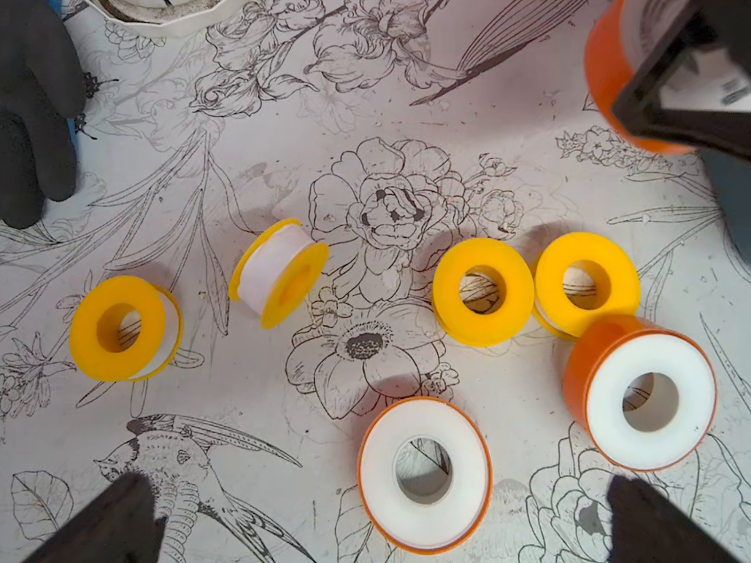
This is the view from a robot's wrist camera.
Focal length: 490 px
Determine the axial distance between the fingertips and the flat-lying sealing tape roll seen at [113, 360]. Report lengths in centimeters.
16.0 cm
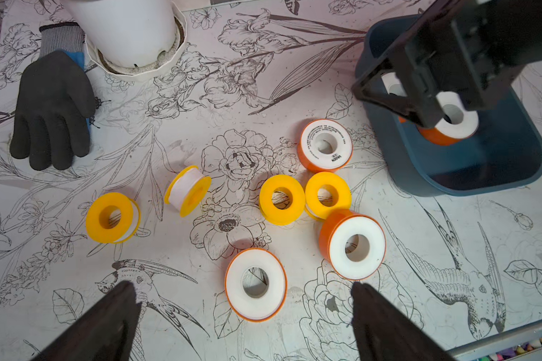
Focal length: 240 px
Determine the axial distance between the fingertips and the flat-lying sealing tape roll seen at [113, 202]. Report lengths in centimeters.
18.7 cm
